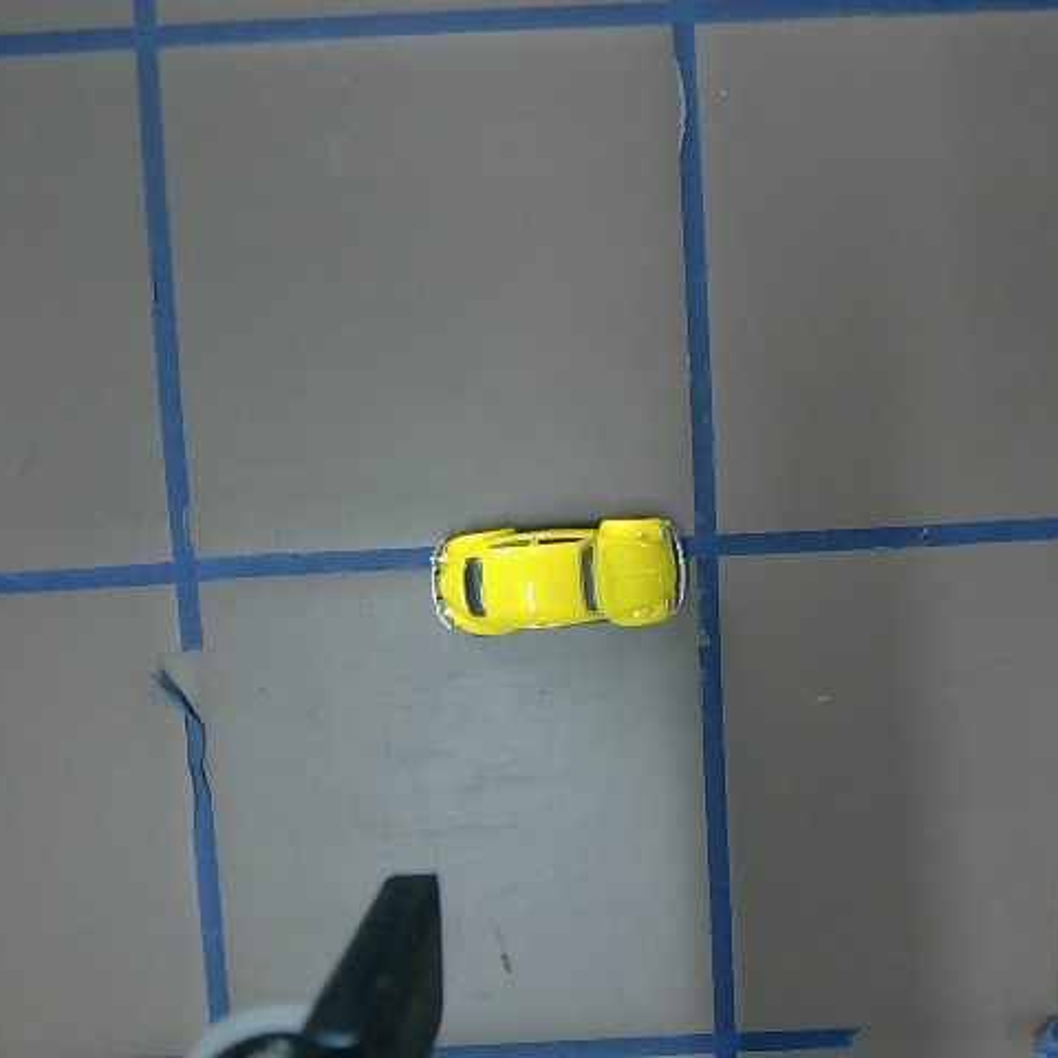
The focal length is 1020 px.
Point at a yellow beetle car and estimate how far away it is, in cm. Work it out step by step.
Location: (505, 583)
Edges: (432, 584), (683, 568)
Apparent size = √((683 - 432)² + (584 - 568)²) = 252 px
Actual size ≈ 11.2 cm
Distance = focal length · actual size / apparent size = 1020 · 11.2 / 252 = 45.3 cm
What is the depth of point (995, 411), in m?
0.47
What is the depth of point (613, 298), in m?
0.47
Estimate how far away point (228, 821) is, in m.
0.48
